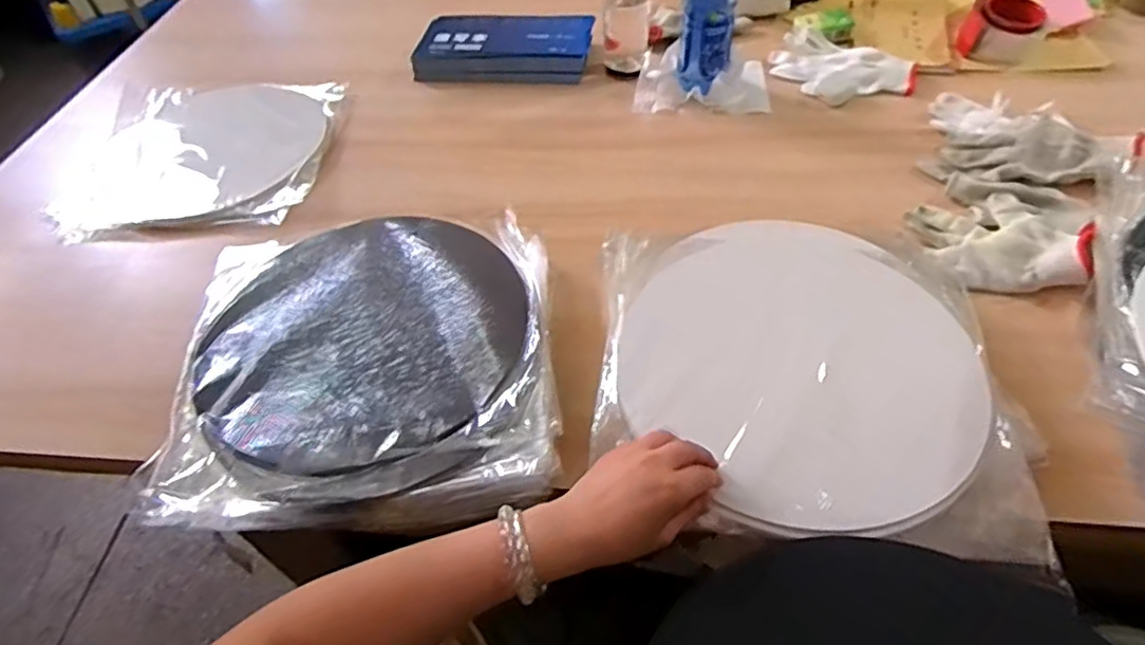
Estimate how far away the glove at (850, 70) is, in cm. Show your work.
Edges: (773, 51), (908, 94)
Real size ≈ 20.1 cm
Size in pixels = sqrt((908 - 773)^2 + (94 - 51)^2) = 142 px
Focal length ≈ 660 px
Distance = focal length * real size / size in pixels = 660 * 20.1 / 142 = 93.4 cm
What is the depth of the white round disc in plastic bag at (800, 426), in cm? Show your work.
Edges: (589, 435), (1036, 435)
Real size ≈ 39.0 cm
Size in pixels = 1036 - 589 = 447 px
Distance = focal length * real size / size in pixels = 660 * 39.0 / 447 = 57.6 cm
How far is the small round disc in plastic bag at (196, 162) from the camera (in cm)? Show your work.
Edges: (49, 205), (315, 181)
Real size ≈ 37.3 cm
Size in pixels = sqrt((315 - 49)^2 + (205 - 181)^2) = 267 px
Distance = focal length * real size / size in pixels = 660 * 37.3 / 267 = 92.2 cm
